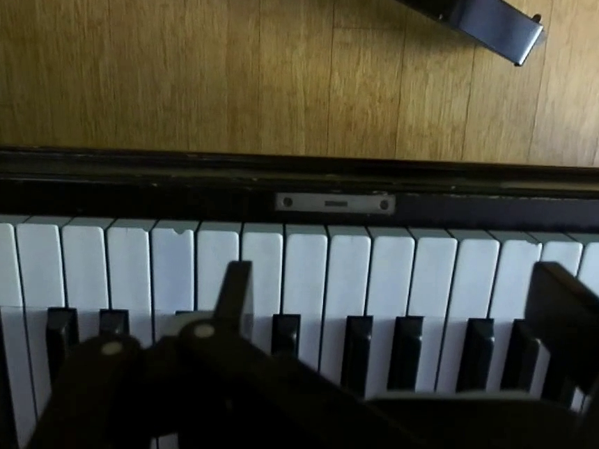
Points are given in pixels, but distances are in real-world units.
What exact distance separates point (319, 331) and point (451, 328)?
7.5cm

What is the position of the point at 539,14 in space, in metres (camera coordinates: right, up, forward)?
(0.431, 0.378, 0.927)

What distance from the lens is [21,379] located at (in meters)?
0.286

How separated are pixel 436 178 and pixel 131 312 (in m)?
0.191

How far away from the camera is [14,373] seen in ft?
0.935

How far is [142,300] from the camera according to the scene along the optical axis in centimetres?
27.6

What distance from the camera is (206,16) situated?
901mm

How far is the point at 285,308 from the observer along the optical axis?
282 mm

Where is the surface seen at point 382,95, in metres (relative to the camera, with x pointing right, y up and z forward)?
(0.155, 0.242, 0.960)

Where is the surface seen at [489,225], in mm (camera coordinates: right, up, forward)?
(107, -1, 291)

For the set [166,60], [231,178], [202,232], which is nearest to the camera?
[202,232]

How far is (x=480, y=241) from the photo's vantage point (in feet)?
0.905

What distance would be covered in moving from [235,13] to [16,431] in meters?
0.784

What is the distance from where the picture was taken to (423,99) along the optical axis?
38.01 inches

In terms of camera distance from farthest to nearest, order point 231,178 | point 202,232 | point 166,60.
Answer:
point 166,60 > point 231,178 > point 202,232

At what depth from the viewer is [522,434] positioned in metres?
0.087

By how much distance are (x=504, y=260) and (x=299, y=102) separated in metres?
0.728

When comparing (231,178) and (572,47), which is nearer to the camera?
(231,178)

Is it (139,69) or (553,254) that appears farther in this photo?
(139,69)

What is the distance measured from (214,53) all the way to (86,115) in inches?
10.43

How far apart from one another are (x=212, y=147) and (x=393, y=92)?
1.166ft

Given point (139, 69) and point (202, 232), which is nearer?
point (202, 232)

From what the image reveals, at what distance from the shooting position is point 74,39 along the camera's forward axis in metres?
0.897
